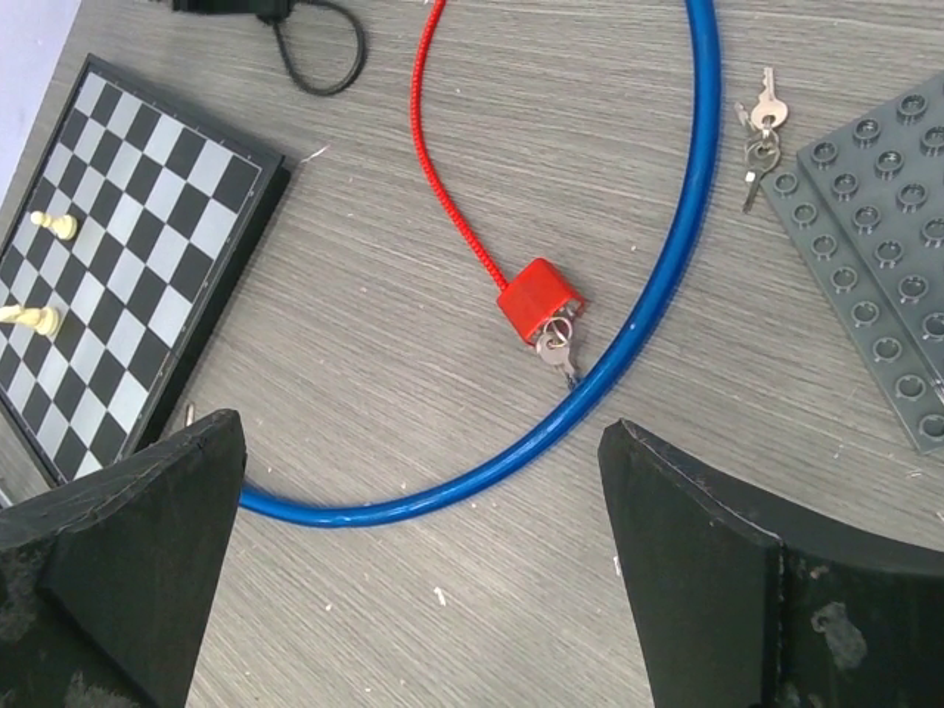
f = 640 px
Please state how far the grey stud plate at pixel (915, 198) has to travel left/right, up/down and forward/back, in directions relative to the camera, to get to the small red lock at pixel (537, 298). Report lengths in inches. 5.2 inches left; 1.2 inches down; 2.9 inches forward
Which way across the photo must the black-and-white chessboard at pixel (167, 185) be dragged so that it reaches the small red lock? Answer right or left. right
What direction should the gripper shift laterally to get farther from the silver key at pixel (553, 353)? left
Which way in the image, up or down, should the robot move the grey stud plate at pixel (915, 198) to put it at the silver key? down
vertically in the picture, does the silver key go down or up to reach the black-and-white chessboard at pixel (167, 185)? up
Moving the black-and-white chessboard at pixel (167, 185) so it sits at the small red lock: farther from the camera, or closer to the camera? closer
